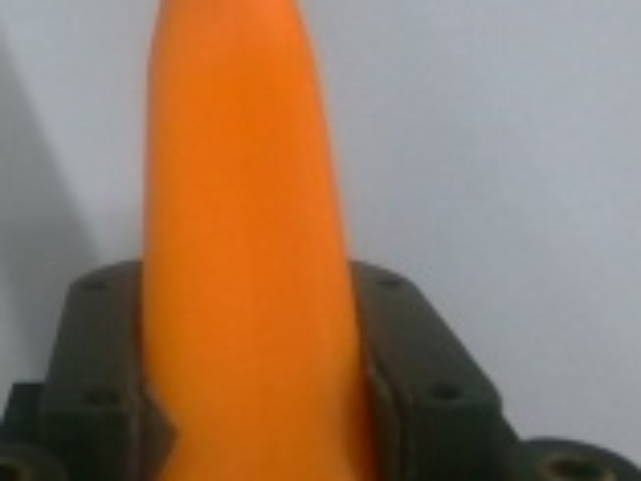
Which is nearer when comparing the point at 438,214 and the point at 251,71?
the point at 251,71

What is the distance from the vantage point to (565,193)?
0.735ft

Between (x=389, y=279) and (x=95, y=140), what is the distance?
95 millimetres

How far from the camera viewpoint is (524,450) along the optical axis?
2.97 inches

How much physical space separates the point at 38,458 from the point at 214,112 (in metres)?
0.035

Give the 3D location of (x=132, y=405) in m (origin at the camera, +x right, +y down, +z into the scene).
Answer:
(-0.016, 0.014, 0.074)

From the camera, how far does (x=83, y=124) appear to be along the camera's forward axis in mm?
181

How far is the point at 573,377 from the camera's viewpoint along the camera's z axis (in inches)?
7.56

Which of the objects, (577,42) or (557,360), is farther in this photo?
(577,42)

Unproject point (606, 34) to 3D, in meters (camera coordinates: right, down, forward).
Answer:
(0.078, -0.057, 0.269)

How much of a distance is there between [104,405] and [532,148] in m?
0.173

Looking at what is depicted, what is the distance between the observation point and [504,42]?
9.83 inches

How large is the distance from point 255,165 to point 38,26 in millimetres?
132

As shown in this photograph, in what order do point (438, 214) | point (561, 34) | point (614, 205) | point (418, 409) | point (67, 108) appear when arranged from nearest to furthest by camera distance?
1. point (418, 409)
2. point (67, 108)
3. point (438, 214)
4. point (614, 205)
5. point (561, 34)

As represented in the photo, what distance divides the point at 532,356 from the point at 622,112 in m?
0.090

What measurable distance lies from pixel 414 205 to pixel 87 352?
12.9 centimetres

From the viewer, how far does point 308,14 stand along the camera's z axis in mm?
228

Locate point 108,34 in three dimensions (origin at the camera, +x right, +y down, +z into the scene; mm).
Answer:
(-48, -47, 198)

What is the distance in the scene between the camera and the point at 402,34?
237 mm

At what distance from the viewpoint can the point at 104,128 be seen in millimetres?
182

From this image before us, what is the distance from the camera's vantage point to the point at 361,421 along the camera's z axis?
0.082 metres

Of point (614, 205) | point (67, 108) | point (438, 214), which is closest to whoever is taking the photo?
point (67, 108)

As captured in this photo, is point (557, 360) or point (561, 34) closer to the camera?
point (557, 360)
